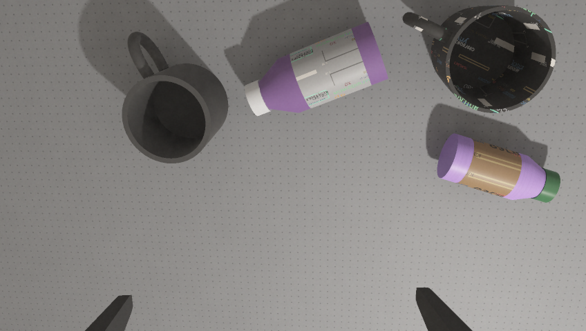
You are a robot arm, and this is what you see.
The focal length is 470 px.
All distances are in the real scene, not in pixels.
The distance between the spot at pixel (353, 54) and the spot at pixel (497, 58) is 13.6 cm.
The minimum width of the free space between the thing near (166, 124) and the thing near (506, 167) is 20.9 cm.
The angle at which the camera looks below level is 69 deg.
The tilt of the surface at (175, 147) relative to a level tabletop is 90 deg.
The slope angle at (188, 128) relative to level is 0 deg.
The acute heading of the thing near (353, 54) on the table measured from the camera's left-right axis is 22 deg.
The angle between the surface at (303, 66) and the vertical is 58 deg.
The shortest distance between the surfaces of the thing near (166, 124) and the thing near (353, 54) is 2.7 cm.
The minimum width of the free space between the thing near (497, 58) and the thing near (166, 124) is 17.1 cm.
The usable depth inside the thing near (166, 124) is 6.1 cm.
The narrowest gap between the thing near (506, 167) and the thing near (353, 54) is 8.2 cm.
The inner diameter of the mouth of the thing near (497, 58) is 7.3 cm.
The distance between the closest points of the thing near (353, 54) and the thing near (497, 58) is 2.5 cm.
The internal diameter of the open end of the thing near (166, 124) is 6.8 cm.
